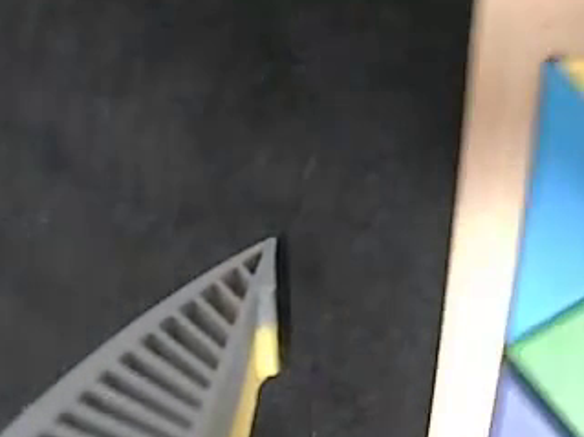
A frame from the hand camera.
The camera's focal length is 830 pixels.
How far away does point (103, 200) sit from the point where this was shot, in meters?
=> 0.152 m
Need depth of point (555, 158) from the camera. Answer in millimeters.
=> 125 mm
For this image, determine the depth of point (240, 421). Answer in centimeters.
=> 10.9 cm
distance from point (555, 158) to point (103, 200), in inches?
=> 3.1 in
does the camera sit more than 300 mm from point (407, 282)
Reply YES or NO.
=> NO
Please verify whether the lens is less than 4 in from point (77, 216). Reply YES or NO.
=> NO
